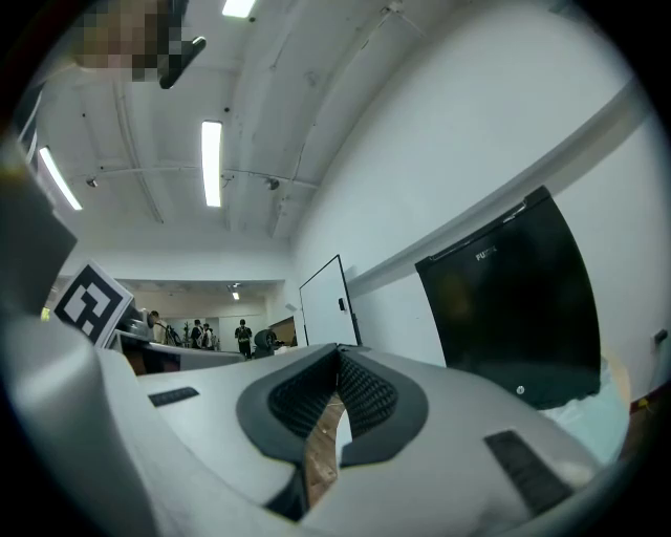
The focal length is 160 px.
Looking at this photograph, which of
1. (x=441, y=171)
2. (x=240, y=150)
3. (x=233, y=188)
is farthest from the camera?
(x=233, y=188)

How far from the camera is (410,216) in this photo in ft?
3.23

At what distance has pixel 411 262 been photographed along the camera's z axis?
114.3 cm

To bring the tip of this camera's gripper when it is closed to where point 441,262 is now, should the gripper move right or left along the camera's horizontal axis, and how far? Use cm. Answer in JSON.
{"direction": "right", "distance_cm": 29.4}

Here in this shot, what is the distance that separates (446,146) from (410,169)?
0.941ft

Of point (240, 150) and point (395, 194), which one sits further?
point (240, 150)

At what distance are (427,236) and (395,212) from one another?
30.7 centimetres

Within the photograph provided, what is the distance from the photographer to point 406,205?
3.301ft

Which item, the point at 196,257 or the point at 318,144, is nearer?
the point at 318,144

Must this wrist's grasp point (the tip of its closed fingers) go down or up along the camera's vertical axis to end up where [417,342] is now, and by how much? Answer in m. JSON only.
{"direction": "down", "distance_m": 0.528}

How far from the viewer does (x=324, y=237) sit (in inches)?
80.49

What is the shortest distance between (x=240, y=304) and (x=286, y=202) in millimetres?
4909

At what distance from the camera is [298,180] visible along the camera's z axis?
2033 mm

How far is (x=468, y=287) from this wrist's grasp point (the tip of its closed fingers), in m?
0.39

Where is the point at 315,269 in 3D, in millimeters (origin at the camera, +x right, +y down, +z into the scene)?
(-308, 29, 2297)

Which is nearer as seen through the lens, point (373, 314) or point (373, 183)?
point (373, 183)

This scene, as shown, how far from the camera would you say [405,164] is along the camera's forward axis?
980 millimetres

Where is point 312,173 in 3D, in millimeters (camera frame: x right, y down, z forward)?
(-322, -1302, 2006)

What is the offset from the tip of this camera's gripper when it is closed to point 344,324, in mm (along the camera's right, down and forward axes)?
(82, 469, 1276)

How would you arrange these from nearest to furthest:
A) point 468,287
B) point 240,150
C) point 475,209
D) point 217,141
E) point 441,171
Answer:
point 468,287 → point 475,209 → point 441,171 → point 217,141 → point 240,150

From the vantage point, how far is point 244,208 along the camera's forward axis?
2603 millimetres

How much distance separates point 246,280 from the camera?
109.40 inches

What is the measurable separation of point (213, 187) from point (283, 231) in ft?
5.69

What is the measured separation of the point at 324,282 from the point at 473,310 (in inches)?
57.95

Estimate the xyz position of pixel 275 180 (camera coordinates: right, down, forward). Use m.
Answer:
(-0.785, -1.112, 1.823)

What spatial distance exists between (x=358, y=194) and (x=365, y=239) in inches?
18.53

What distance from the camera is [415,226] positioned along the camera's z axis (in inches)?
37.41
